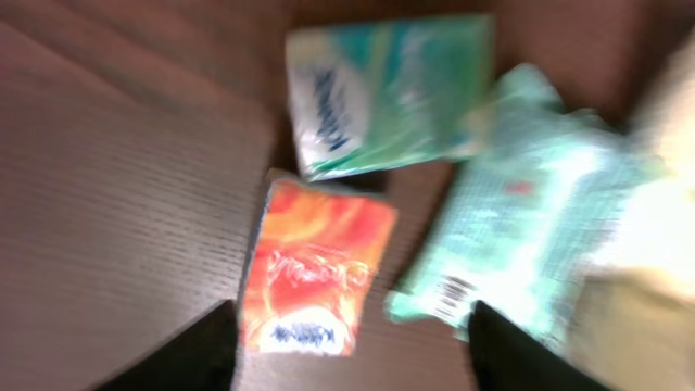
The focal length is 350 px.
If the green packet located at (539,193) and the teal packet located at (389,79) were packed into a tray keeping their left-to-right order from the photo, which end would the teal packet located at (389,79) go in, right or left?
left

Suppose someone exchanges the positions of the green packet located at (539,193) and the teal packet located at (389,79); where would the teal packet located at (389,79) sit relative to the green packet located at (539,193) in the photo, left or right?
right

